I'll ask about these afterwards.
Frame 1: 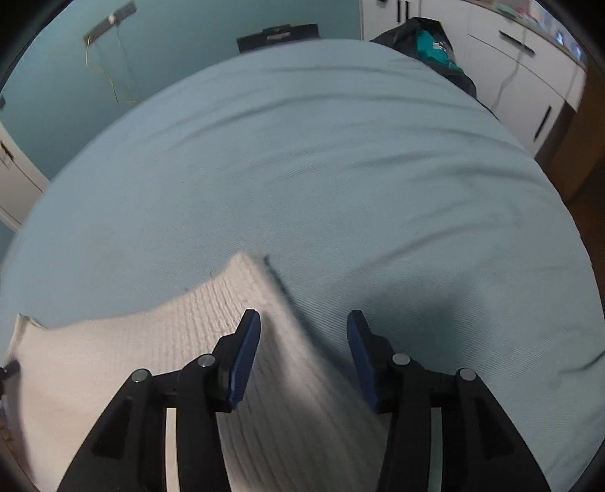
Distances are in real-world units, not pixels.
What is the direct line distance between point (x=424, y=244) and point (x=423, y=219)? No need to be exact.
about 3 cm

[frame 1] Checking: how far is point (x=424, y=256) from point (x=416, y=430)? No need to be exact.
about 15 cm

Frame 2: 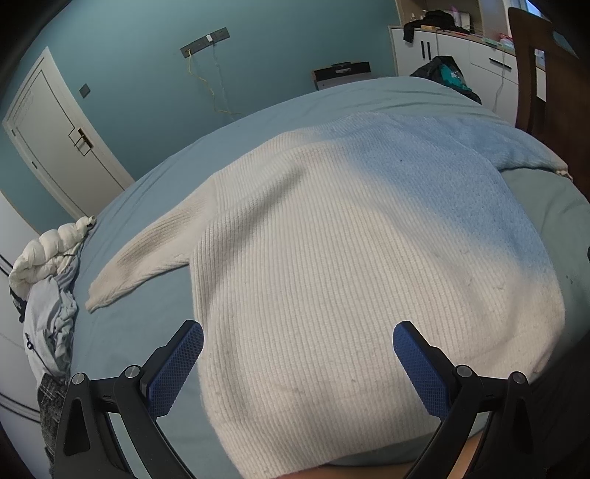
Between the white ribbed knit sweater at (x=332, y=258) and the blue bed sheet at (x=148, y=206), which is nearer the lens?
the white ribbed knit sweater

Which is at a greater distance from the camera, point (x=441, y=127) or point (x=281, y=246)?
point (x=441, y=127)

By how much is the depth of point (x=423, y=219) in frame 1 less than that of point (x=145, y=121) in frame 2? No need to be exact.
105 cm

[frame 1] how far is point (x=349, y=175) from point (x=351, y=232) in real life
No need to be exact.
about 7 cm

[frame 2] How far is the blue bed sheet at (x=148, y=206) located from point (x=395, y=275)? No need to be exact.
about 69 cm

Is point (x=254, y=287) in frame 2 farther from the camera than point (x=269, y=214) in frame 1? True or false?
true

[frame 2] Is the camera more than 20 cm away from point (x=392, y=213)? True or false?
true

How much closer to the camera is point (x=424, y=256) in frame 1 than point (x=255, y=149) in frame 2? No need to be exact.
35 cm

